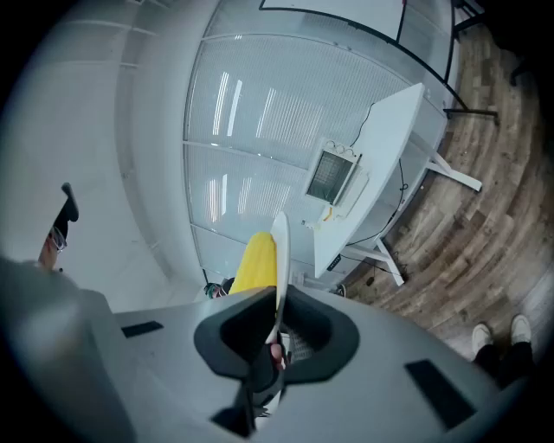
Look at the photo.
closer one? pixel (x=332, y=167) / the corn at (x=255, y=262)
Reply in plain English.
Between pixel (x=332, y=167) and the corn at (x=255, y=262), the one that comes first in depth is the corn at (x=255, y=262).
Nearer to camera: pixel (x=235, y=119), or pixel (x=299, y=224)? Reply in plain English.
Between pixel (x=299, y=224) and pixel (x=235, y=119), the nearer to the camera turns out to be pixel (x=235, y=119).
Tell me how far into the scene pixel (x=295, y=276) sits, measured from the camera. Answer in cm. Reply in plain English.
Seen from the camera, pixel (x=295, y=276) lies at a depth of 184.0 centimeters.
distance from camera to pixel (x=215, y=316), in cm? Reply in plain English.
Looking through the camera, pixel (x=215, y=316) is about 5.2 centimeters away.
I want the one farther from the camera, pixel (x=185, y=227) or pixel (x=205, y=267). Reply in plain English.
Of pixel (x=185, y=227) and pixel (x=205, y=267), the one farther from the camera is pixel (x=205, y=267).
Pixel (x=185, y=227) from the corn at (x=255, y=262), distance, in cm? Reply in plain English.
Straight-line distance, pixel (x=185, y=227) to the corn at (x=255, y=262): 214.4 centimeters.
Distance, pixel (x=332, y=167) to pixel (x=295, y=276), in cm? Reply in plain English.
A string stretched from pixel (x=332, y=167) to pixel (x=295, y=276) would measure 154.1 centimeters.
